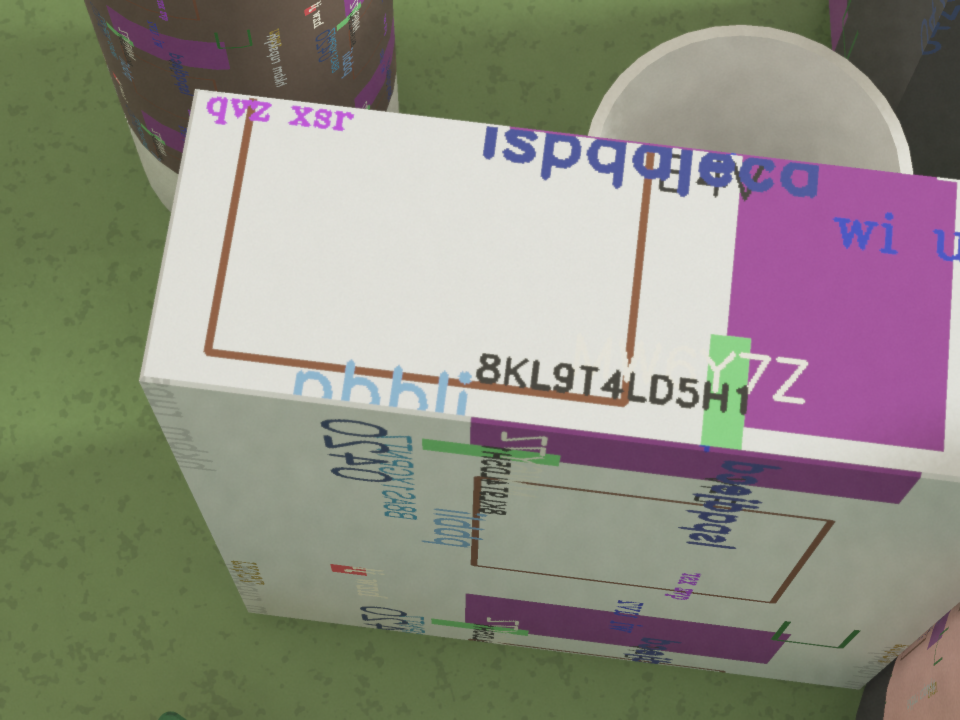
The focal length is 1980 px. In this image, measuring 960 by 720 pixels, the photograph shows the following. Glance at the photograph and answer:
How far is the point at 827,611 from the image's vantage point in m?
0.443

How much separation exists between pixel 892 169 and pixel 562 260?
16.5cm

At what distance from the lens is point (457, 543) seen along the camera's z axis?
0.426 m

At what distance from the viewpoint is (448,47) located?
1.919 ft

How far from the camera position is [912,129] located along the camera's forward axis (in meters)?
0.511

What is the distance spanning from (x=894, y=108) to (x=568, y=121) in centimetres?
11.0

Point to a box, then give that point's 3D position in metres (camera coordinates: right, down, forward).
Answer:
(564, 387), at (0.015, 0.005, 0.344)

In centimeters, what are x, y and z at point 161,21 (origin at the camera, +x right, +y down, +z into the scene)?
(-7.1, -7.5, 44.0)

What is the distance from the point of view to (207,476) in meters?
0.399

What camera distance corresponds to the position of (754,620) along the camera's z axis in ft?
1.512

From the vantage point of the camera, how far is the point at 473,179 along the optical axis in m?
0.356

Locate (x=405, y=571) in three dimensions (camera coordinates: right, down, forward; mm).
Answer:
(-17, 49, 458)

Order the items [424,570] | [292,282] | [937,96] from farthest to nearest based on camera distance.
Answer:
[937,96], [424,570], [292,282]

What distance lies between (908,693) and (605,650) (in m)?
0.089

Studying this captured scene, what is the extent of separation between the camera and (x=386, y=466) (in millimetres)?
376

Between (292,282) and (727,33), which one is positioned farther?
(727,33)

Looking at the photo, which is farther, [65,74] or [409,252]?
[65,74]

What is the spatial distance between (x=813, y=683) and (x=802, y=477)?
189mm
